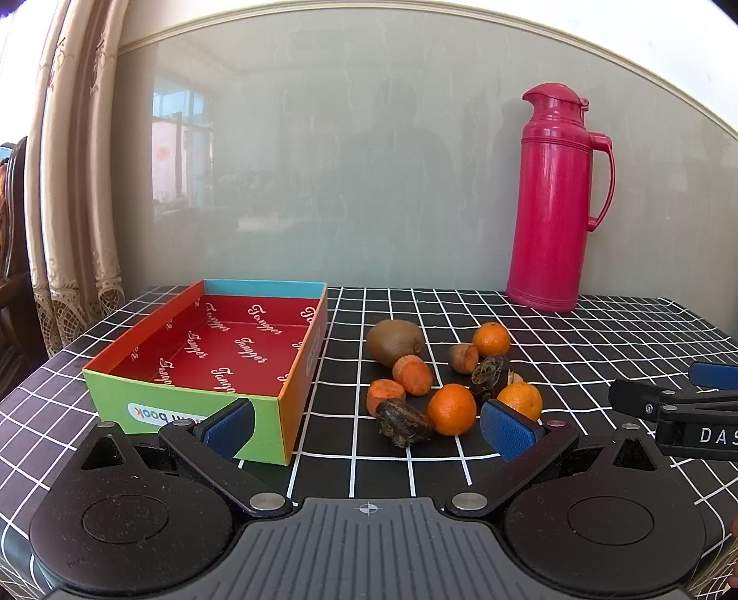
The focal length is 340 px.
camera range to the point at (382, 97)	19.8 inches
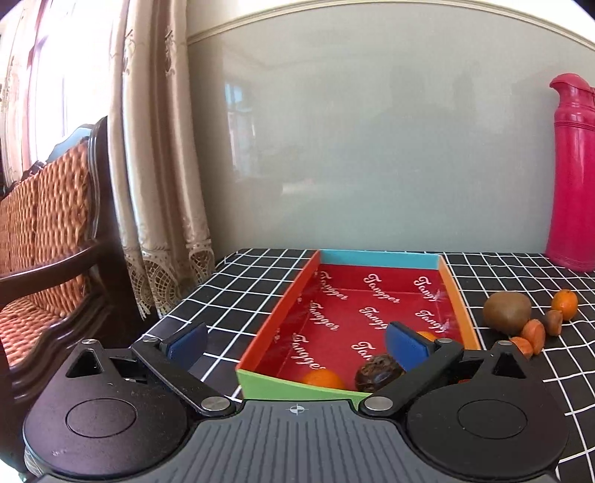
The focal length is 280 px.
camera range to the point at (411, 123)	17.9 inches
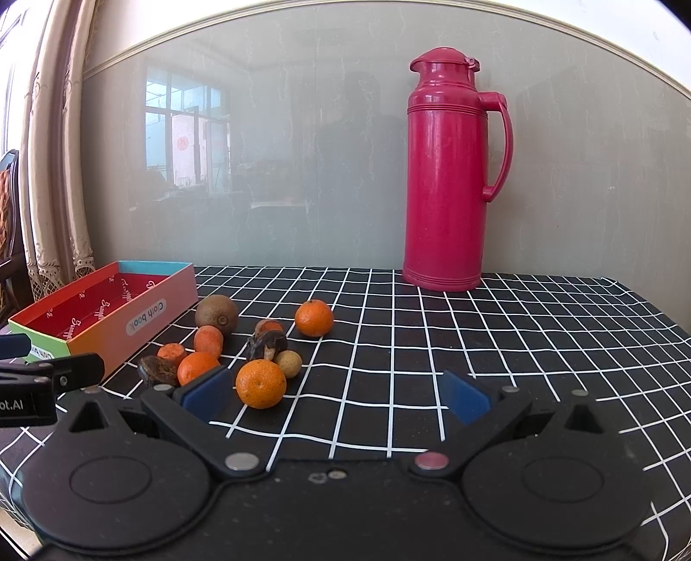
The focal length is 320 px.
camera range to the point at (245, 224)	23.9 inches
